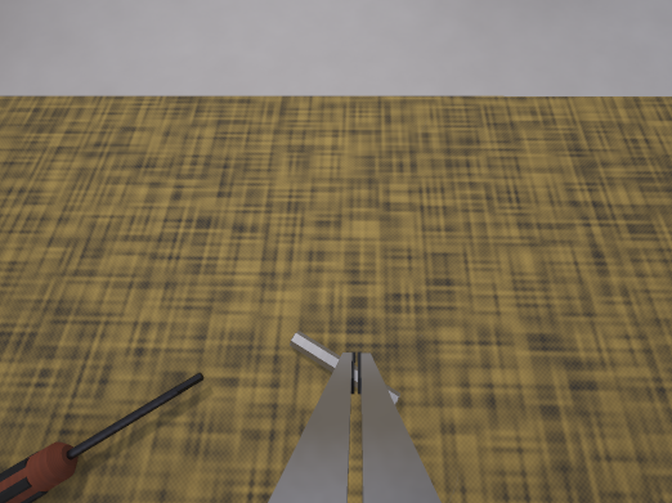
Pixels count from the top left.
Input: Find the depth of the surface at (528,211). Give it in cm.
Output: The distance between the lens and the surface at (528,211) is 17.8 centimeters.
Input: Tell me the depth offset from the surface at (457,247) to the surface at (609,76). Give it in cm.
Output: The surface at (609,76) is farther from the camera than the surface at (457,247) by 92.9 centimeters.
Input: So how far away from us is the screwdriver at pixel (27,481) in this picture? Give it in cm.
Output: The depth of the screwdriver at pixel (27,481) is 12.8 centimeters.
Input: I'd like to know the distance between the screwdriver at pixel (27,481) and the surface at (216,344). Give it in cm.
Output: A string stretched from the screwdriver at pixel (27,481) to the surface at (216,344) would measure 7.4 centimeters.
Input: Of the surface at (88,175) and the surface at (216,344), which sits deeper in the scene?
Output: As for the surface at (88,175) and the surface at (216,344), the farther away is the surface at (88,175).
